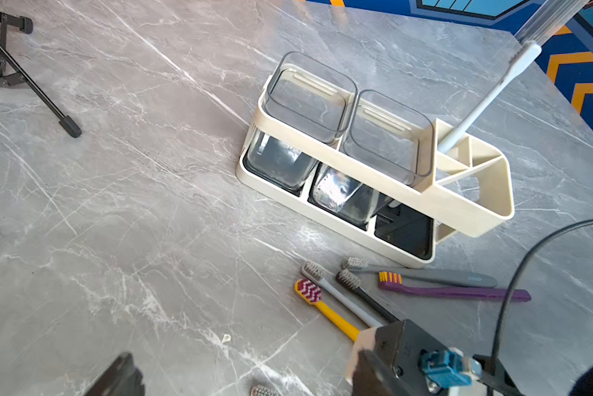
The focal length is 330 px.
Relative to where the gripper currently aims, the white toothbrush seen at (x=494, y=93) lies 21 centimeters right and 3 centimeters up.
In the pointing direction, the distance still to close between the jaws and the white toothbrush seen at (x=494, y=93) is 21 centimeters.
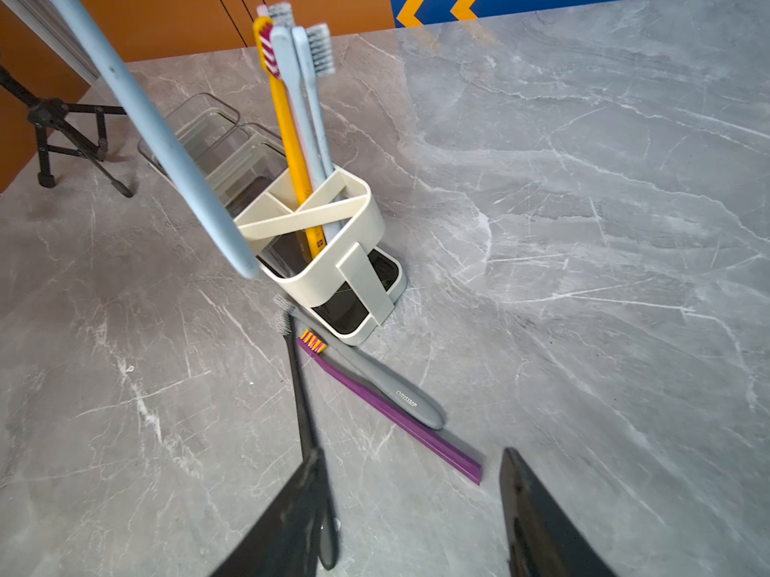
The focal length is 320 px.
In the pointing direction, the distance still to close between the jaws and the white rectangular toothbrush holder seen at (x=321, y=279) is 12 centimeters.
